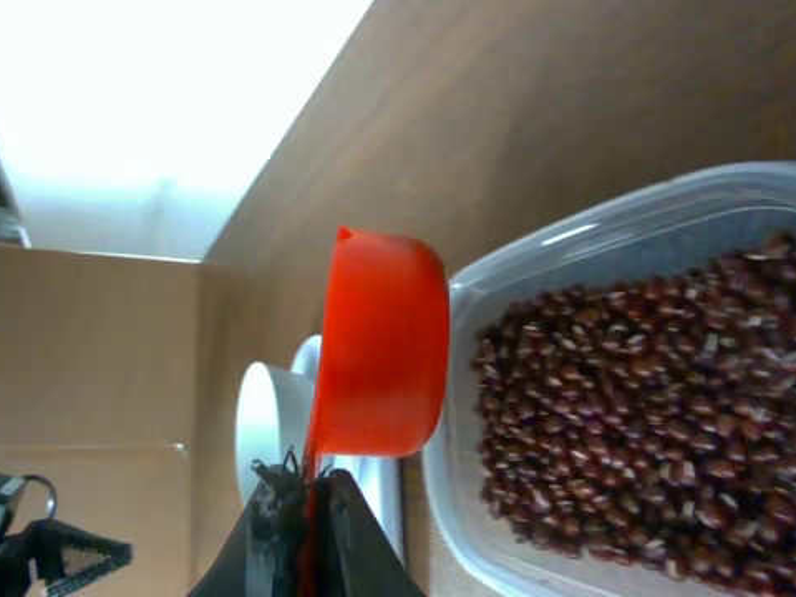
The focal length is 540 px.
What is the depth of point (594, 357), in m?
0.180
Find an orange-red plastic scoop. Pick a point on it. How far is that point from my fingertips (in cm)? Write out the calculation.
Where the fingertips would meet: pixel (317, 494), depth ≈ 9.5 cm
Orange-red plastic scoop: pixel (383, 357), depth ≈ 12.3 cm
Forward = object depth - fingertip depth = 12.3 - 9.5 = 2.8 cm
Right of the fingertips ≈ 1.5 cm
Down from the fingertips ≈ -2.1 cm
Distance = √(forward² + right² + down²) = √(2.8² + 1.5² + (-2.1)²) = 3.8 cm
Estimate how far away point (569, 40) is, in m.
0.267
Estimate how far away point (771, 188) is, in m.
0.114
